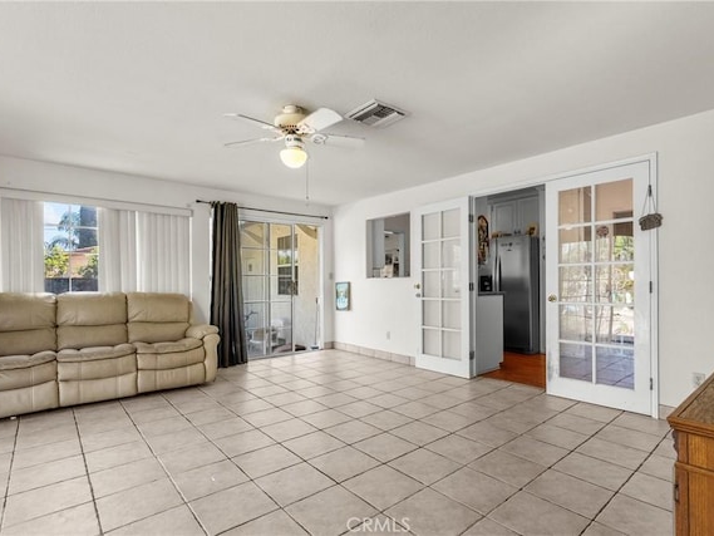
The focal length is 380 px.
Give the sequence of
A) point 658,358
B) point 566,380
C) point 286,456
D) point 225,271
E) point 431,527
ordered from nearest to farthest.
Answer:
point 431,527, point 286,456, point 658,358, point 566,380, point 225,271

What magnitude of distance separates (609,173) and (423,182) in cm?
224

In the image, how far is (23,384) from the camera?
3454 mm

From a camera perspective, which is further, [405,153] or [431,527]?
[405,153]

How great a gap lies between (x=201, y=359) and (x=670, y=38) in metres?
4.82

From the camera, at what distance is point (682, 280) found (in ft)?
10.1

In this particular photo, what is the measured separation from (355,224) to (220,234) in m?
2.16

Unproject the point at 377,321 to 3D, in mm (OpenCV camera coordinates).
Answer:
(322, 846, 6002)

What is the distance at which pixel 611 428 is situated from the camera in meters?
2.99

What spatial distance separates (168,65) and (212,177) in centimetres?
271

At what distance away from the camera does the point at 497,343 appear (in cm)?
512

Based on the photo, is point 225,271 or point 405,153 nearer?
point 405,153

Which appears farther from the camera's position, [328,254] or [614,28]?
[328,254]

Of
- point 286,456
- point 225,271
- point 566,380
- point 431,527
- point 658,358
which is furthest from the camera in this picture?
point 225,271

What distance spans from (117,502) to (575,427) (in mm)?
3198

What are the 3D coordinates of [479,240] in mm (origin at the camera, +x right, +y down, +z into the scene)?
(1832, -412, 5640)

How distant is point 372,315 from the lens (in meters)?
6.10

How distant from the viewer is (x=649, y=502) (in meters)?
2.01

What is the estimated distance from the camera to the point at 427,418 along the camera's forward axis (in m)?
3.29

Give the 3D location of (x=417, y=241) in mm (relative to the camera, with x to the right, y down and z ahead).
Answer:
(841, -367, 5287)

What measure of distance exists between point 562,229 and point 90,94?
4.20 metres

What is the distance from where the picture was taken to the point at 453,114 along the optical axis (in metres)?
3.04

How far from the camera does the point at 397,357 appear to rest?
5625 millimetres
